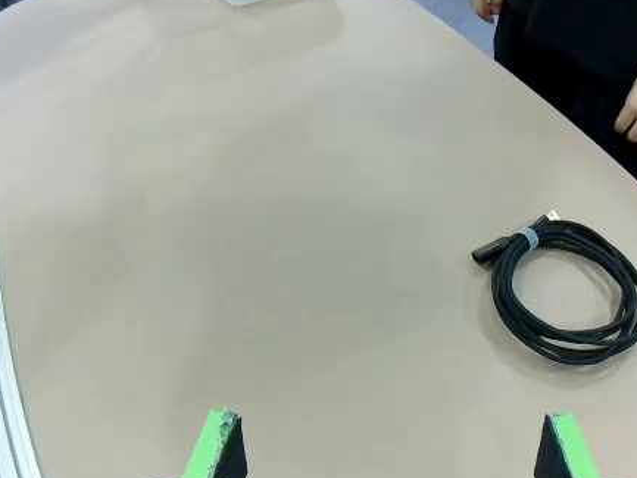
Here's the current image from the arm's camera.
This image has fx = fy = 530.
<question>Tell me the distance from the viewpoint to the point at 547,274.</question>
<answer>around 41.6 cm</answer>
<question>What's the depth of the coil at pixel 505,294 in this frame?</question>
<answer>around 38.2 cm</answer>
<question>The coil at pixel 505,294 and the point at 300,328: distance?</question>
<answer>around 15.8 cm</answer>
